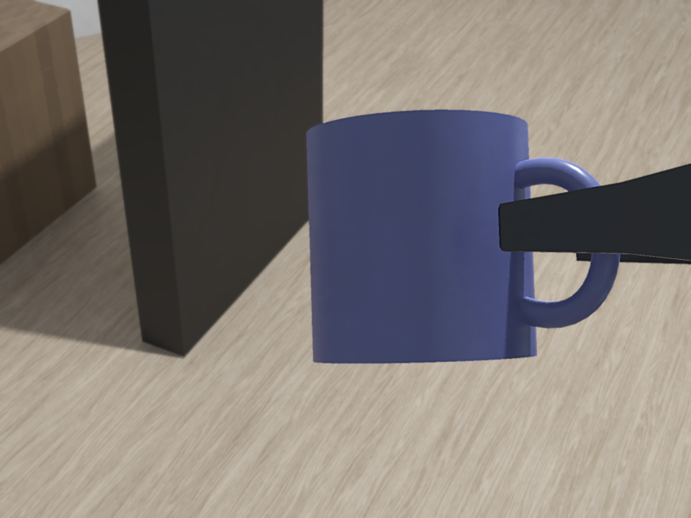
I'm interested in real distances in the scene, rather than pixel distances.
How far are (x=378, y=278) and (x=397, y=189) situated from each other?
3.3 cm

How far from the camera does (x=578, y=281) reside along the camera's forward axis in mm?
1805

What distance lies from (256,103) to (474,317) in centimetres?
127.6

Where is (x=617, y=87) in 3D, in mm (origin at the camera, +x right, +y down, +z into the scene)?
(601, -379, 2363)

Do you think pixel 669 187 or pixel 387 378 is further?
pixel 387 378

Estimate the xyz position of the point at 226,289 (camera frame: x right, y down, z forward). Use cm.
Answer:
(-18.9, 4.9, 170.2)

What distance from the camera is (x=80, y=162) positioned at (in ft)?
6.364

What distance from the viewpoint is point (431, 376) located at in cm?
161.4

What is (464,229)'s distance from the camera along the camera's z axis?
383 mm

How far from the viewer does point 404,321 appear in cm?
38.0

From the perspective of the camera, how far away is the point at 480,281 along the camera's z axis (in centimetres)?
38.4

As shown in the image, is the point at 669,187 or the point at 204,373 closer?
the point at 669,187

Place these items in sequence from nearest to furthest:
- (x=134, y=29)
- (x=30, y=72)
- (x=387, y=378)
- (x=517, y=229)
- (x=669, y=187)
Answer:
1. (x=669, y=187)
2. (x=517, y=229)
3. (x=134, y=29)
4. (x=387, y=378)
5. (x=30, y=72)

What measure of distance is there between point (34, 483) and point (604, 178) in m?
1.201

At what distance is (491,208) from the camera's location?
388 mm

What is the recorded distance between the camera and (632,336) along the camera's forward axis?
66.74 inches

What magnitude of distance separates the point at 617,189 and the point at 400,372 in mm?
1301

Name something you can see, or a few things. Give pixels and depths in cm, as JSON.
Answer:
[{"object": "mug", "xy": [430, 239], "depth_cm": 38.1}]
